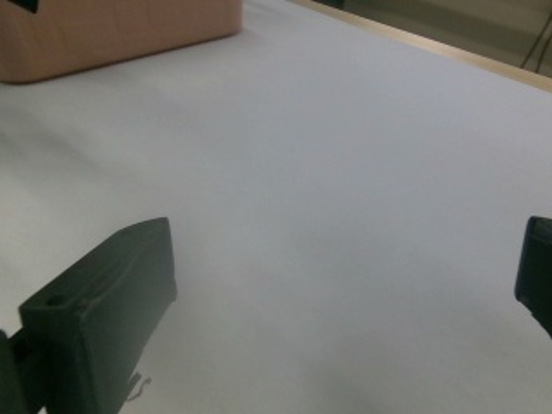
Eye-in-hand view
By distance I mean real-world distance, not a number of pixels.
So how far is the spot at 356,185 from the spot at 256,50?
around 228 millimetres

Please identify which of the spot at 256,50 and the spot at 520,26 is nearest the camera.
the spot at 256,50

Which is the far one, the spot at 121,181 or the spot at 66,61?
the spot at 66,61

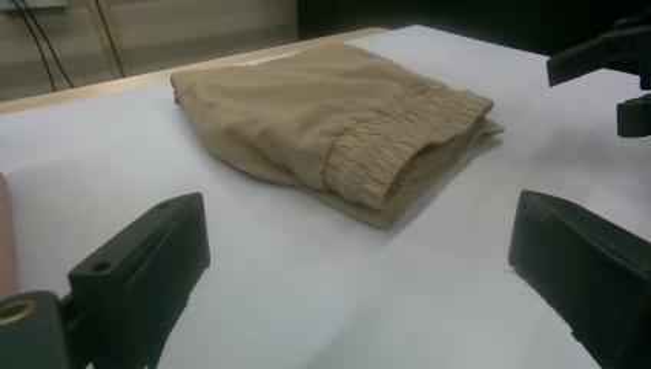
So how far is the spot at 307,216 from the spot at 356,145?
around 56 millimetres

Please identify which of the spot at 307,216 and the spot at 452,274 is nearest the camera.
the spot at 452,274

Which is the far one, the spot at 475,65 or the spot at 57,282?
the spot at 475,65

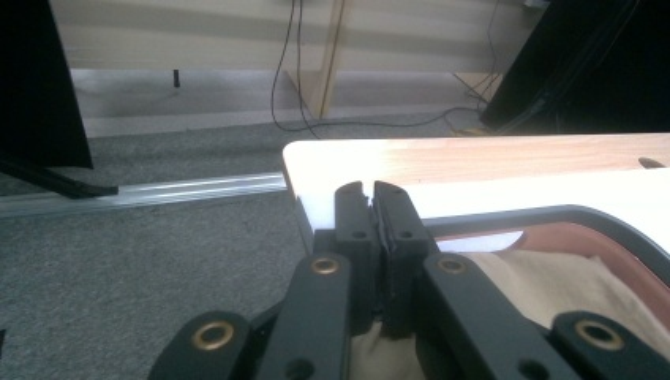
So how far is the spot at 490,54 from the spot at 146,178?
around 1602 millimetres

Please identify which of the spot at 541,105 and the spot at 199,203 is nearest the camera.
the spot at 199,203

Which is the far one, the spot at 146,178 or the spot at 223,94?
the spot at 223,94

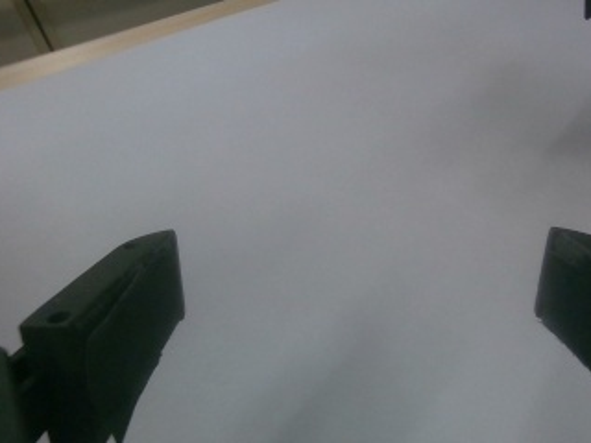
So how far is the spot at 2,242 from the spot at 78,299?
around 199 millimetres

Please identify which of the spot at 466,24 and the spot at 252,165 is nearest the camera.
the spot at 252,165

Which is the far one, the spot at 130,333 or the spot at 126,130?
the spot at 126,130

